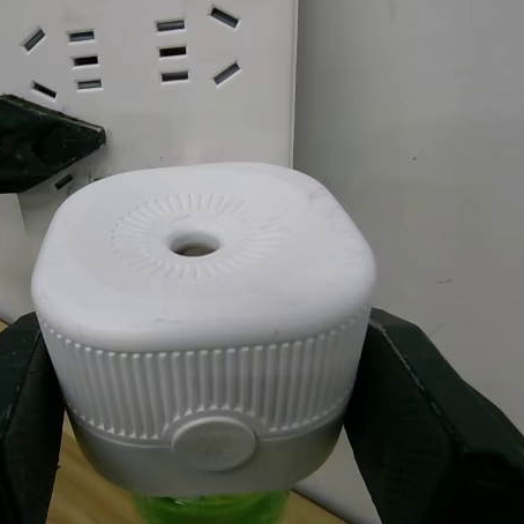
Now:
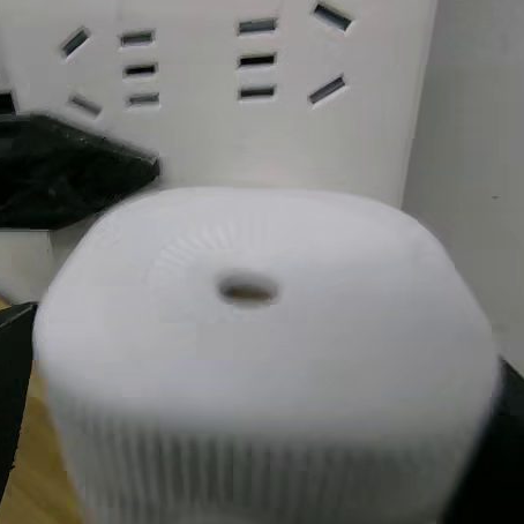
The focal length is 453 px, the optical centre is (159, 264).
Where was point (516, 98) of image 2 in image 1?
[428, 43]
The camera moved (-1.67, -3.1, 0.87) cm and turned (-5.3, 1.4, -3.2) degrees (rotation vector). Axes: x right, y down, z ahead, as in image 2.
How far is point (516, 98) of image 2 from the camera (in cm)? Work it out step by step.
Same point in image 1: (428, 43)
Lens distortion: too large to triangulate
Depth: about 12.9 cm
